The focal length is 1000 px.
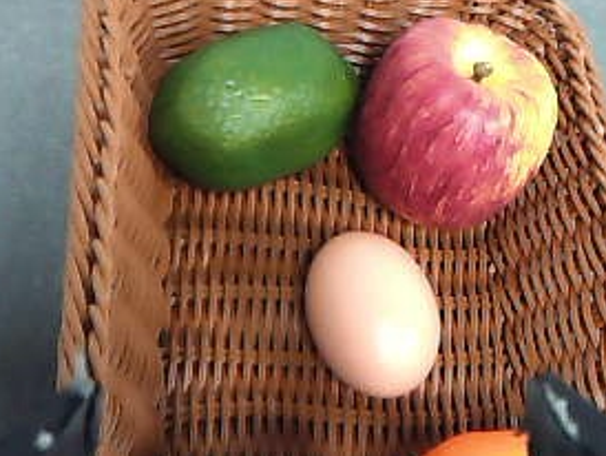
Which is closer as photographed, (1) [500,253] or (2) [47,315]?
(2) [47,315]

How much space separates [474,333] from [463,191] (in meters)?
0.06

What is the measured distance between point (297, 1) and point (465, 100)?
92mm

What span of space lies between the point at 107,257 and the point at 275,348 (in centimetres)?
8.3

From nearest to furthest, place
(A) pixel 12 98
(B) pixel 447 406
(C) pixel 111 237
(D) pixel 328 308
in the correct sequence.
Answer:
1. (C) pixel 111 237
2. (D) pixel 328 308
3. (B) pixel 447 406
4. (A) pixel 12 98

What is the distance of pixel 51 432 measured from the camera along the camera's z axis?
4.37 inches

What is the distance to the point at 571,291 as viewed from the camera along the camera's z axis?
362 millimetres

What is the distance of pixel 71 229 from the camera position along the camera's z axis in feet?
0.98

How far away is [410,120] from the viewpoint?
0.35m

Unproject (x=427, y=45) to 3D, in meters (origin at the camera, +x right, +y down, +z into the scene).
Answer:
(0.044, -0.065, 0.352)

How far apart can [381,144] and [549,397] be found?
0.24 m

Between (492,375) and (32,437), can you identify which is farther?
(492,375)

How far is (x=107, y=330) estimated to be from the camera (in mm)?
284

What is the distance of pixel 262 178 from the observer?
36.0 centimetres

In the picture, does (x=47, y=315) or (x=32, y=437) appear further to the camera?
(x=47, y=315)

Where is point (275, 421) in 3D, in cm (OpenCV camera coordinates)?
(-0.9, 6.4, 34.0)

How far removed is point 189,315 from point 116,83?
8.5cm

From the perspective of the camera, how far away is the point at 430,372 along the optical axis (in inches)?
13.11

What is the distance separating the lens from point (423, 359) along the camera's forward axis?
328 millimetres

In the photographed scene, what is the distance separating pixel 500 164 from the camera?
34.8cm

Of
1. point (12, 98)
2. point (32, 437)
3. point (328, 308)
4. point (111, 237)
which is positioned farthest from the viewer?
point (12, 98)

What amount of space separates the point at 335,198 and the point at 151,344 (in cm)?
10.0

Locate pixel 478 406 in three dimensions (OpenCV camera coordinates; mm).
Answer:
(63, 64, 364)
